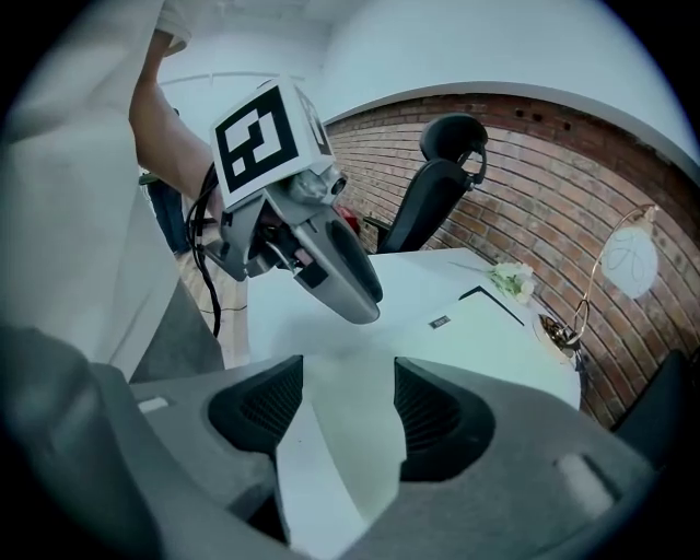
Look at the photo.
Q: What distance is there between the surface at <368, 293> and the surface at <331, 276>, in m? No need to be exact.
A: distance from the surface at <368, 293> to the surface at <331, 276> is roughly 0.04m
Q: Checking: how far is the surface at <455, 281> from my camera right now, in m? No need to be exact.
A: Seen from the camera, the surface at <455, 281> lies at a depth of 0.37m.
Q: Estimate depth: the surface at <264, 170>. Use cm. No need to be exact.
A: The distance from the camera to the surface at <264, 170> is 9cm.
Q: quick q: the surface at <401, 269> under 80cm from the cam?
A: Yep.
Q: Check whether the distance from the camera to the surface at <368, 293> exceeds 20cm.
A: Nope.
